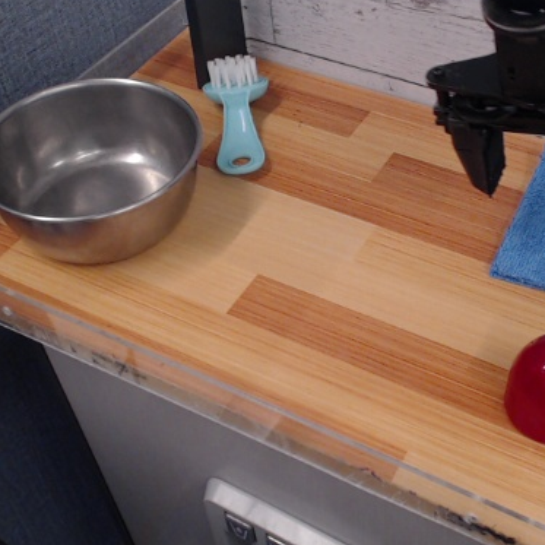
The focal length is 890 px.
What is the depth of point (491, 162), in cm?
43.4
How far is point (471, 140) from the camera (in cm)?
41.4
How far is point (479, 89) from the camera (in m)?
0.394
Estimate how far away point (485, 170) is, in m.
0.429
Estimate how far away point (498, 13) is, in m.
0.352
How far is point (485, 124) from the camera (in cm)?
41.0
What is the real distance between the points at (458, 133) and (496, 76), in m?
0.033
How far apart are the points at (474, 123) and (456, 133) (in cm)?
1.1
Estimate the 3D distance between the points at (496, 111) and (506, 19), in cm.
6.6
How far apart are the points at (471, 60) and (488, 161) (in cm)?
5.1
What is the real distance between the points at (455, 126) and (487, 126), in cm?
1.5
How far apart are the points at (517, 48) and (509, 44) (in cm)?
0.4
